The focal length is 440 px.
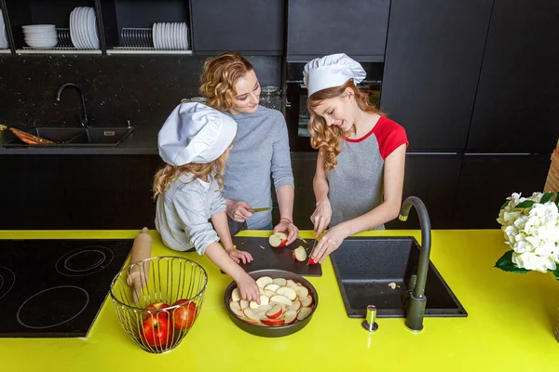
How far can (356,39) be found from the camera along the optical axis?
2.49m

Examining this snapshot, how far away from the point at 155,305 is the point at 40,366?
0.28m

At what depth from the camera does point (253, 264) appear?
136 cm

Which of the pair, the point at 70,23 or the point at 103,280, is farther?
the point at 70,23

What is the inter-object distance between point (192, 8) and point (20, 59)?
1.23 metres

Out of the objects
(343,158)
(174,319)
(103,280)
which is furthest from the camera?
(343,158)

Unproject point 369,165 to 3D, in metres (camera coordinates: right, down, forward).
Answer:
(0.33, -0.08, 1.64)

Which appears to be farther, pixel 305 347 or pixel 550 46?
pixel 550 46

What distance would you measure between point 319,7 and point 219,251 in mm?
1710

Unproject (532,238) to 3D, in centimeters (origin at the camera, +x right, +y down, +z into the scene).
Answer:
(56, 12, 98)

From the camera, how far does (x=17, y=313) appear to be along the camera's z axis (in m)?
1.15

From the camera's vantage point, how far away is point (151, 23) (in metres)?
2.84

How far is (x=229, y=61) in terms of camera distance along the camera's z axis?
1459 mm

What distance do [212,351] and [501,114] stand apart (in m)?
2.34

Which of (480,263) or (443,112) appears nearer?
(480,263)

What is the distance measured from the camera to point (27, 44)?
2.70m

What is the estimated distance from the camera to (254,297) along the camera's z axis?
1131mm

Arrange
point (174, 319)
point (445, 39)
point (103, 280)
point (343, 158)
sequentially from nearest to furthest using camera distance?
point (174, 319), point (103, 280), point (343, 158), point (445, 39)

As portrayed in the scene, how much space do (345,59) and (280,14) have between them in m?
1.18

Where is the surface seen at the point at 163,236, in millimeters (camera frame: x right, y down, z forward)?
(-376, 165, 1427)

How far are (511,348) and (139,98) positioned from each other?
2.58 m

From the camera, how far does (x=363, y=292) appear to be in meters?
1.43

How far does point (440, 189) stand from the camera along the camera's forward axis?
2.77 meters
